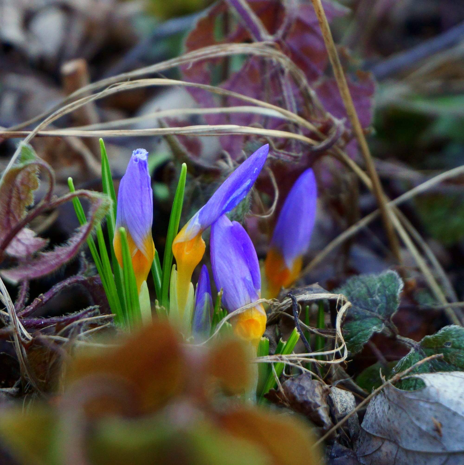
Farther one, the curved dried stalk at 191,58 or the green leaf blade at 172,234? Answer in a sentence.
The curved dried stalk is deeper.
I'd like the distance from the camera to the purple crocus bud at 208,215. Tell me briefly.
Estimated at 25.9 cm.
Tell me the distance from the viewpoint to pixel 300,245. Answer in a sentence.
I'd say 31.1 cm.
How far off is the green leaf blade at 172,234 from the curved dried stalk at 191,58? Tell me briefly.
About 10.3 cm, straight-line.
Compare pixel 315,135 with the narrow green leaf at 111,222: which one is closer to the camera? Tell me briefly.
Should be the narrow green leaf at 111,222.
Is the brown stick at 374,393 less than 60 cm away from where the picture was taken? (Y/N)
Y
